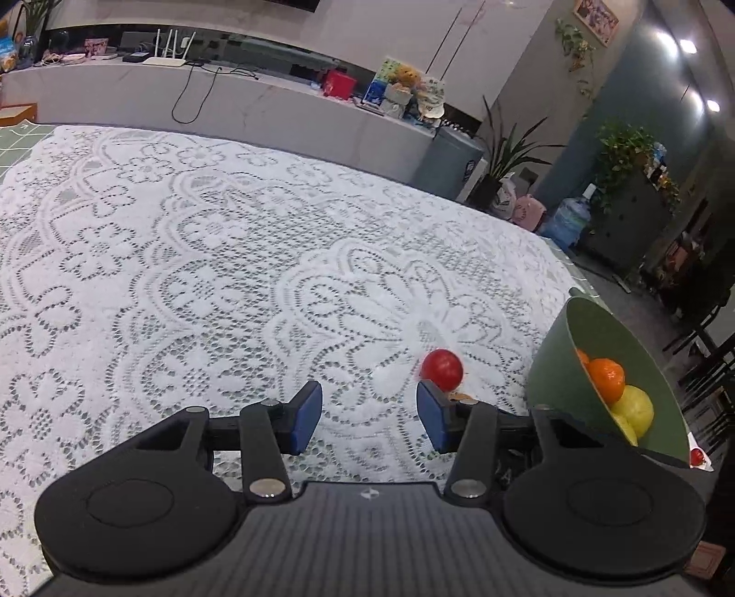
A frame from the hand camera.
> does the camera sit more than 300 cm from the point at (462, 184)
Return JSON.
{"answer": false}
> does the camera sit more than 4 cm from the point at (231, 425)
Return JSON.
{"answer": true}
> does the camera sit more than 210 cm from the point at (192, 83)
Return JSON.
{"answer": false}
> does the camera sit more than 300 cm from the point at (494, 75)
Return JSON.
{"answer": false}
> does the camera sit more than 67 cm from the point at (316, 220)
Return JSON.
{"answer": false}
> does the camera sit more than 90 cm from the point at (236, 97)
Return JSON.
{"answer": true}
